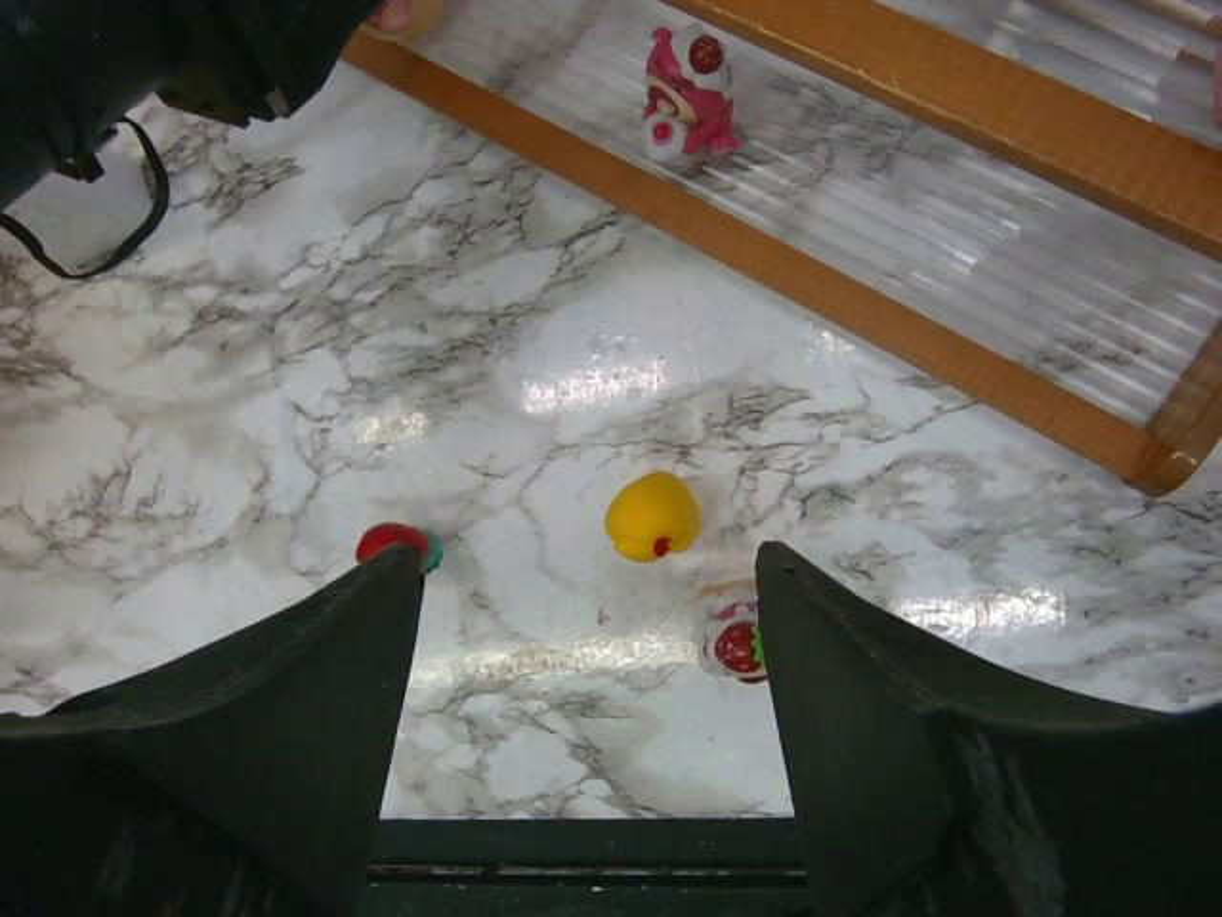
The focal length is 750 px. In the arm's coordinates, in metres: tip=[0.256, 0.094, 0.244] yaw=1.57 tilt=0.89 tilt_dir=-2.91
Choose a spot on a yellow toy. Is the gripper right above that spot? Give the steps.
Yellow toy: pixel (655, 514)
Going straight down, the gripper lands at: (729, 496)
Offset right in the image ≈ -0.026 m
Offset up in the image ≈ -0.005 m
Image right, in the arm's axes = (cos(yaw), sin(yaw)) = (cos(1.57), sin(1.57)) = (0.001, 1.000)
Image up, in the arm's axes = (-sin(yaw), cos(yaw)) = (-1.000, 0.001)
Move = offset right × image right + offset up × image up = -0.026 × (0.001, 1.000) + (-0.005) × (-1.000, 0.001) = (0.005, -0.026) m
Goal = tip + move = (0.256, 0.094) + (0.005, -0.026) = (0.261, 0.068) m
Length of the move = √(0.005² + (-0.026)²) = 0.026 m
Lined up (within 0.02 m)? 0.026 ≥ 0.02, so no
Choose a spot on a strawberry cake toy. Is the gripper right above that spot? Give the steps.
Strawberry cake toy: pixel (690, 113)
Going straight down, the gripper lands at: (729, 496)
Offset right in the image ≈ -0.007 m
Offset up in the image ≈ 0.163 m
Image right, in the arm's axes = (cos(yaw), sin(yaw)) = (cos(1.57), sin(1.57)) = (0.001, 1.000)
Image up, in the arm's axes = (-sin(yaw), cos(yaw)) = (-1.000, 0.001)
Move = offset right × image right + offset up × image up = -0.007 × (0.001, 1.000) + 0.163 × (-1.000, 0.001) = (-0.163, -0.007) m
Goal = tip + move = (0.256, 0.094) + (-0.163, -0.007) = (0.093, 0.087) m
Length of the move = √((-0.163)² + (-0.007)²) = 0.163 m
Lined up (within 0.02 m)? 0.163 ≥ 0.02, so no
